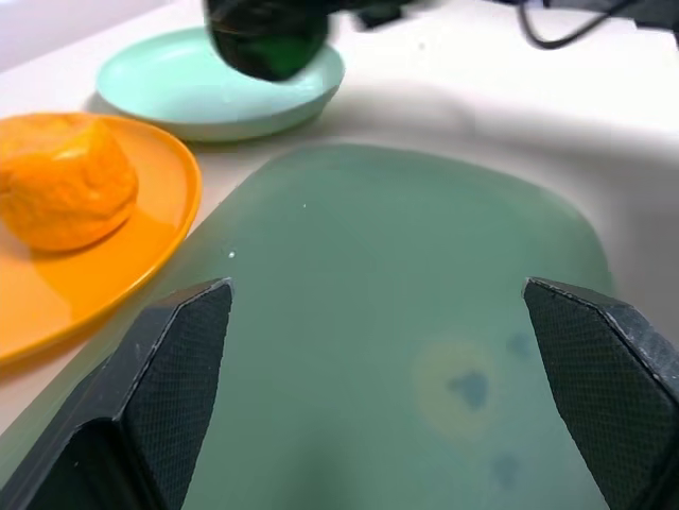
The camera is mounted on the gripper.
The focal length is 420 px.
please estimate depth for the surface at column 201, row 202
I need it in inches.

9.8 inches

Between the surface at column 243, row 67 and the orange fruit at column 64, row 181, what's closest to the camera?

the orange fruit at column 64, row 181

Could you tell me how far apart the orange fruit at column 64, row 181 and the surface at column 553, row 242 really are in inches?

9.7 inches

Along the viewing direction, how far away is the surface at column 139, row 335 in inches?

2.7 inches

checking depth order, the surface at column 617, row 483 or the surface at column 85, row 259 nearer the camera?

the surface at column 617, row 483

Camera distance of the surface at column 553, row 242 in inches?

8.9 inches

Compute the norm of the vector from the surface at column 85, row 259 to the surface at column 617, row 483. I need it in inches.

9.0 inches

